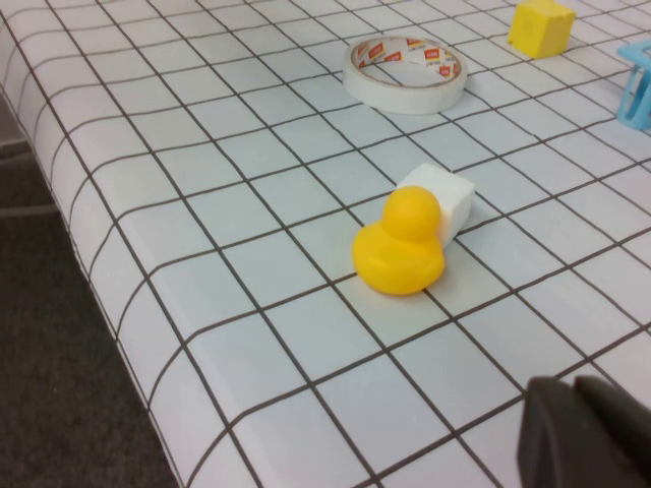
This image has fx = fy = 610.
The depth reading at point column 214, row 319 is twenty-eight centimetres.
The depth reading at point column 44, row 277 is one hundred ten centimetres.
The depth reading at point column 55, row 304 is one hundred five centimetres.
